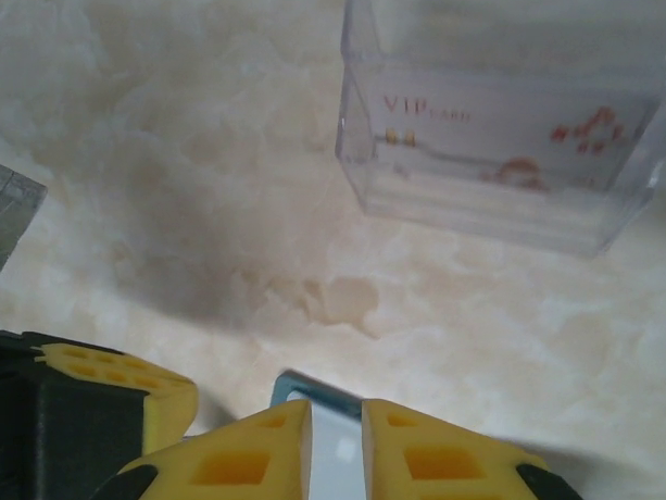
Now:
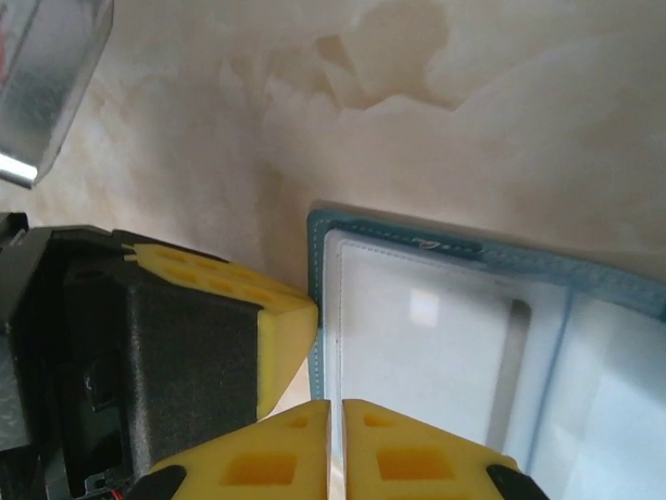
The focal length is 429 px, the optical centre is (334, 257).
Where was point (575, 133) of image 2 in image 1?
[432, 367]
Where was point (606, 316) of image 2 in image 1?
hidden
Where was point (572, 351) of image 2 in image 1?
hidden
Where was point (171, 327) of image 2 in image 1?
moved
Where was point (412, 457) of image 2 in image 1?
on the gripper
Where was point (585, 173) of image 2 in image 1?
[435, 387]
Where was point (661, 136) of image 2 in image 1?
[467, 378]
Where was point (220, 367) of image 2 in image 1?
moved
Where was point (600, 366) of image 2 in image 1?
hidden
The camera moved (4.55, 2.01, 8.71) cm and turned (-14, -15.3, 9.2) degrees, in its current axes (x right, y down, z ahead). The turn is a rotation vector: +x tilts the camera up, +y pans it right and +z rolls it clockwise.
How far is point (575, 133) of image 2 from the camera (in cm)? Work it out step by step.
In image 1: (432, 367)
Lens distortion: small
Without the rotation = (432, 367) rotated by (14, 15.3, -9.2) degrees = (568, 238)
Disparity in y = 238 - 133 = 105 px
Pixels from centre = 238 - 257 = -19 px
Depth = (focal length * move down - pixels from centre * move ahead) / disparity = (429 * 2.01 - (-19) * 8.71) / 105 = (862.29 - (-165.49)) / 105 = 1027.78 / 105 = 9.8 cm
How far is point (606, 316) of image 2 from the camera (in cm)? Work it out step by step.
In image 1: hidden, so can't triangulate
Depth: about 9.9 cm
